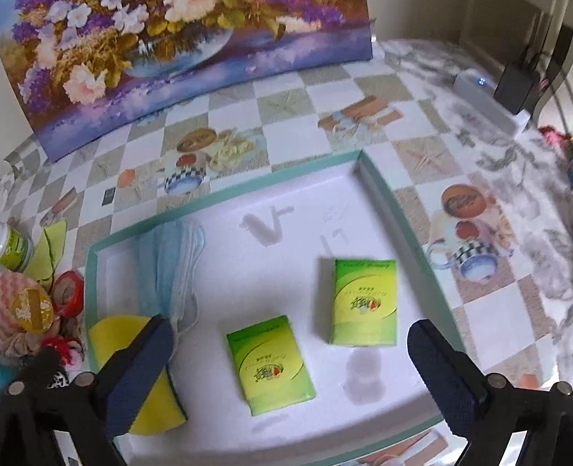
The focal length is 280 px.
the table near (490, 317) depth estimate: 7.4 inches.
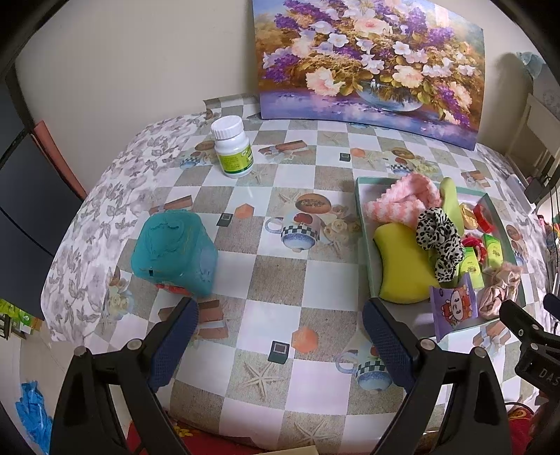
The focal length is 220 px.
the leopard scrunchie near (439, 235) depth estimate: 7.3 inches.
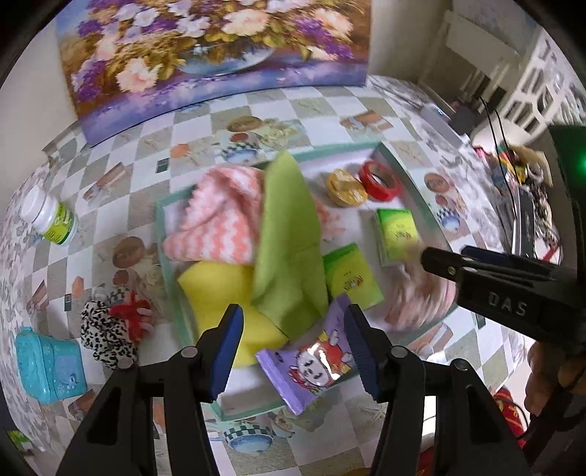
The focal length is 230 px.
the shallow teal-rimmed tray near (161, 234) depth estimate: 8.0 inches.
